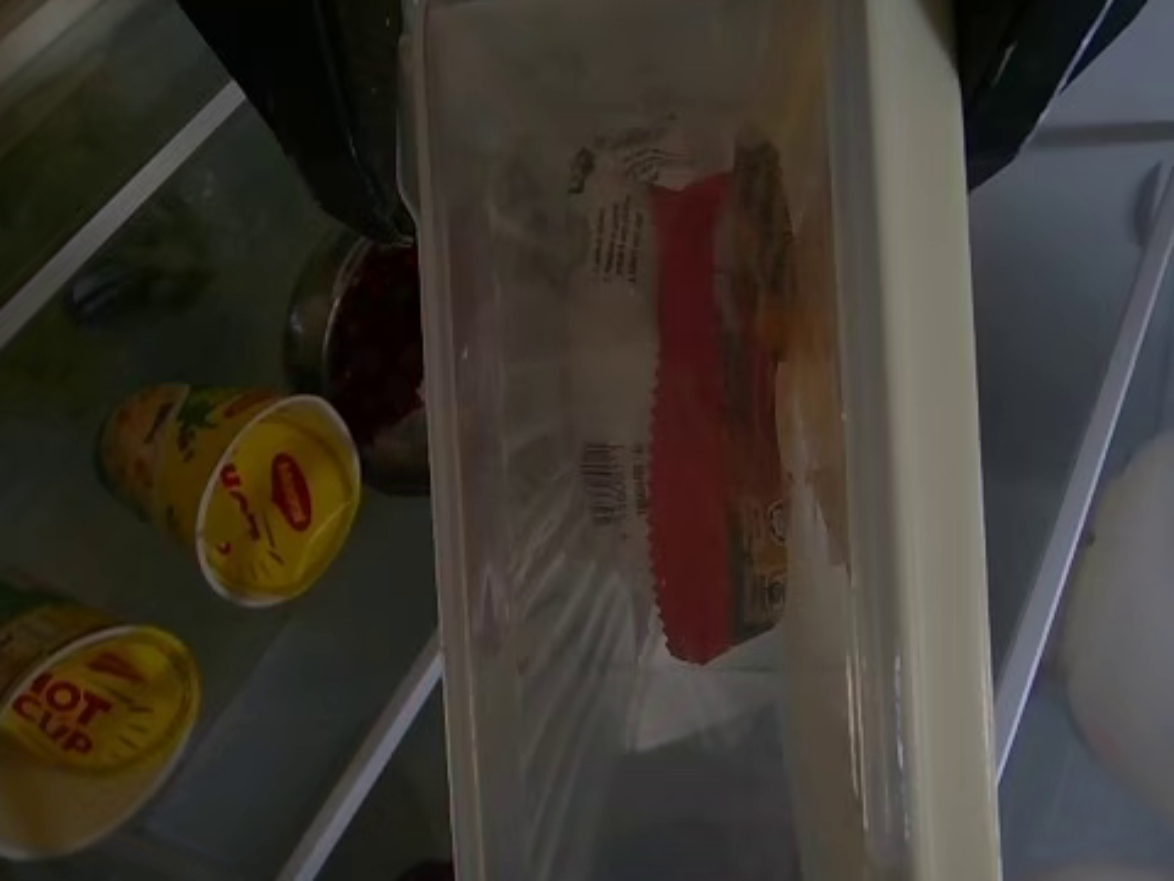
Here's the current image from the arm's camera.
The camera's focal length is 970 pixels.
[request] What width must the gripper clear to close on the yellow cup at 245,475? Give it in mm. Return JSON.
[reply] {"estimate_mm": 85}
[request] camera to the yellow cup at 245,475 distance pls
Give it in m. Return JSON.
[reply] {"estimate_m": 0.458}
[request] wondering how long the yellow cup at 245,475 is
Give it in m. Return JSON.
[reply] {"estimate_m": 0.120}
